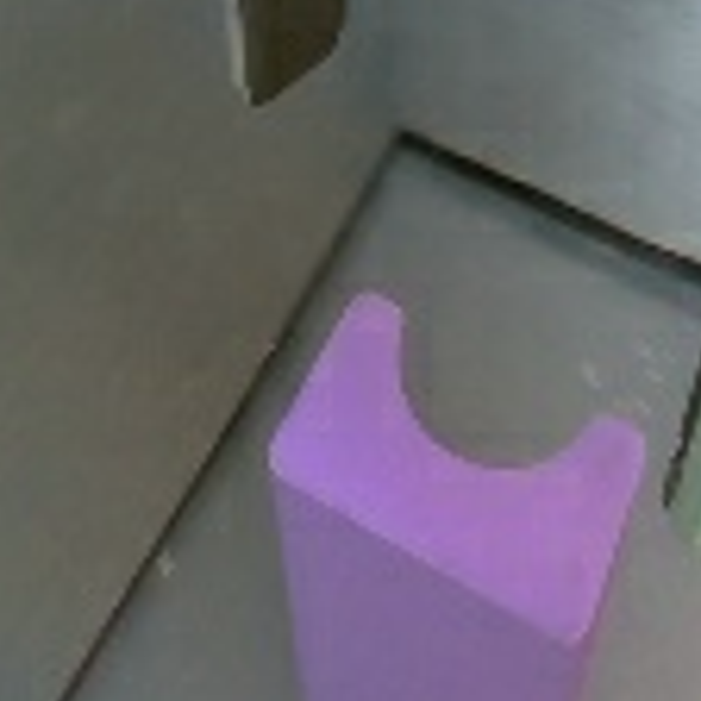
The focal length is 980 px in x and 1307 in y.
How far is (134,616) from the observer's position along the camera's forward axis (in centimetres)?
32.5

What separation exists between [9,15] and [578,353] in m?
0.217

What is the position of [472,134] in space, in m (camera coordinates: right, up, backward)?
(0.052, 0.067, -0.414)

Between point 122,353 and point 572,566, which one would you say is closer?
point 572,566

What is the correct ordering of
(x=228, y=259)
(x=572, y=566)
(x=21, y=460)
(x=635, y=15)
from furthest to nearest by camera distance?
(x=635, y=15)
(x=228, y=259)
(x=21, y=460)
(x=572, y=566)

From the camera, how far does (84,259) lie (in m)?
0.326

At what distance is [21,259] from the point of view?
0.312 m

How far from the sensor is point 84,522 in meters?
0.315

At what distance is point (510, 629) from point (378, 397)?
1.55 inches

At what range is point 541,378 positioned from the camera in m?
0.369

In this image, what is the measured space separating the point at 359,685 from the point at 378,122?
0.252 meters

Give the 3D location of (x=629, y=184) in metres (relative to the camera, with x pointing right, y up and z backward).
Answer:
(0.112, 0.050, -0.391)

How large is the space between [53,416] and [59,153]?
64 millimetres

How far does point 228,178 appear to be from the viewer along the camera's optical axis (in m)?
0.367

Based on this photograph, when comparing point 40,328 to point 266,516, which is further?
point 266,516

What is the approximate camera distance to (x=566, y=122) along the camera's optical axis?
40.0 centimetres

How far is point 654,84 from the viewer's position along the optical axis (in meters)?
0.387

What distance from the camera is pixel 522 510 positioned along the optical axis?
16.4 cm

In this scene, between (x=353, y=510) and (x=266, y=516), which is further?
(x=266, y=516)

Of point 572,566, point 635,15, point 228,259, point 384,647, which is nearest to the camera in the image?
point 572,566

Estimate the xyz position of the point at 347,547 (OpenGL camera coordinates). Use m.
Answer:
(0.000, -0.026, -0.172)

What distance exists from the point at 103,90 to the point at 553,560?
23.1cm

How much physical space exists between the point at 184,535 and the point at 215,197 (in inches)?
3.63
